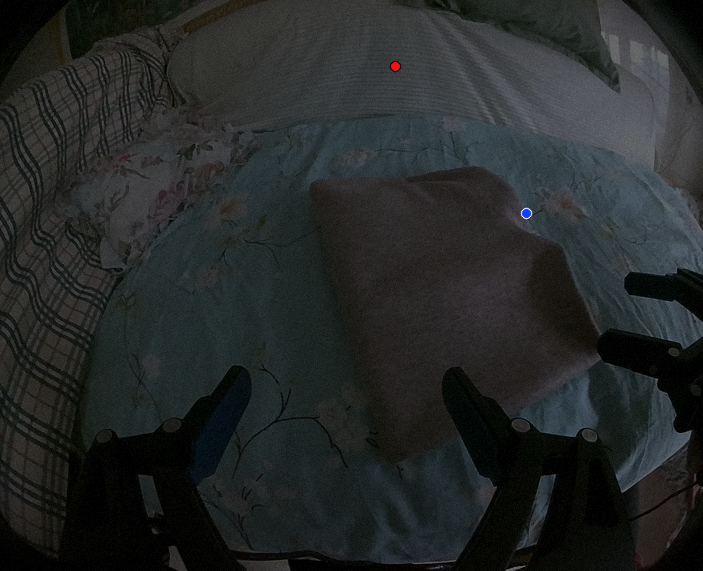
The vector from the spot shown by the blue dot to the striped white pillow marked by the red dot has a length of 40.0 centimetres.
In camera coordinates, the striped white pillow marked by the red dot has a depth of 41.1 centimetres.
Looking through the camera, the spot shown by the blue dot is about 33.5 centimetres away.
